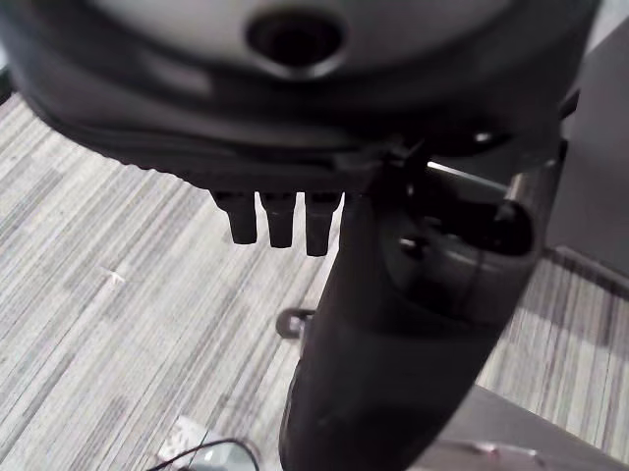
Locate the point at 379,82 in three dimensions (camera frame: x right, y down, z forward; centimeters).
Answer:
(1.0, -2.4, 4.5)

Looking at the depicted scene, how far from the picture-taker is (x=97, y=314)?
612mm

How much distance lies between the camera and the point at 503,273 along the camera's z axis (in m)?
0.048

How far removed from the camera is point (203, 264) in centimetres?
66.6

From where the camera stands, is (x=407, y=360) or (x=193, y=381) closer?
(x=407, y=360)

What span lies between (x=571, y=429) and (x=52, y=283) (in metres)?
1.146

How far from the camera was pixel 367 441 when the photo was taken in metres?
0.081

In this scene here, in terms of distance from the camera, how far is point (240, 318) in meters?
0.640

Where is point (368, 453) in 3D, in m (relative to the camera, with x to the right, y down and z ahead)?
(0.015, 0.059, 0.085)

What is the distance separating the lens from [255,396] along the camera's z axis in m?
0.599

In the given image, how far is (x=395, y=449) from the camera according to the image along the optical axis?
83 mm

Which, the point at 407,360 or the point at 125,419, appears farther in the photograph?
the point at 125,419

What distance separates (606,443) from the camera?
2.116 ft

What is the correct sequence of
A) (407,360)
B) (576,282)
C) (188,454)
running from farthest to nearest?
(576,282), (188,454), (407,360)

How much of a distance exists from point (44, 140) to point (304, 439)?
0.944 metres

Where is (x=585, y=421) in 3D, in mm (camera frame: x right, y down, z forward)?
(594, 391, 654)

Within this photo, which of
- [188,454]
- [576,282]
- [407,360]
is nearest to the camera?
[407,360]

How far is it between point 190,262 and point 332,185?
2.174 feet

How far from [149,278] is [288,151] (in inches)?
27.29

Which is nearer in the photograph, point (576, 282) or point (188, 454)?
point (188, 454)

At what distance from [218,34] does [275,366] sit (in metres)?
0.646

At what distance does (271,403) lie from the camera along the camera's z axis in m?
0.599

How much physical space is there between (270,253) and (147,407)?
0.381 m
